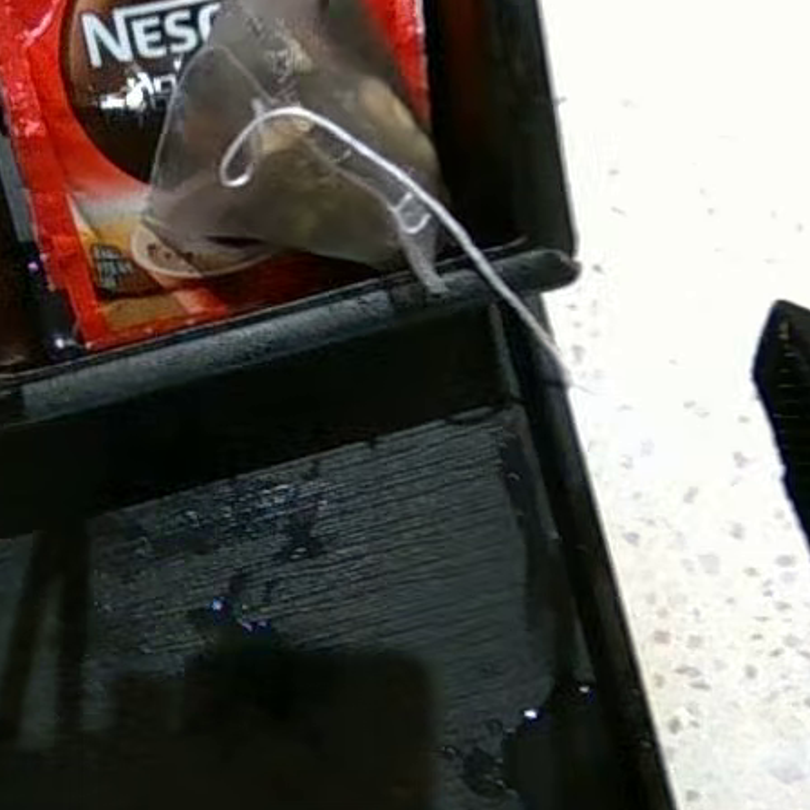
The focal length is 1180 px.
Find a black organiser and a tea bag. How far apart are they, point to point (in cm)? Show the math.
Black organiser: pixel (235, 756), depth ≈ 21.9 cm
Tea bag: pixel (299, 165), depth ≈ 16.4 cm
Offset in the image plane ≈ 10.0 cm
Depth offset = 21.9 − 16.4 = 5.5 cm
Total distance = √(offset in the image plane² + depth offset²) = √(10.0² + 5.5²) = 11.4 cm
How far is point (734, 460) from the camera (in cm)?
22.8
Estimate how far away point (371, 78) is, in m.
0.162
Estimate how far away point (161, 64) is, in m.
0.170
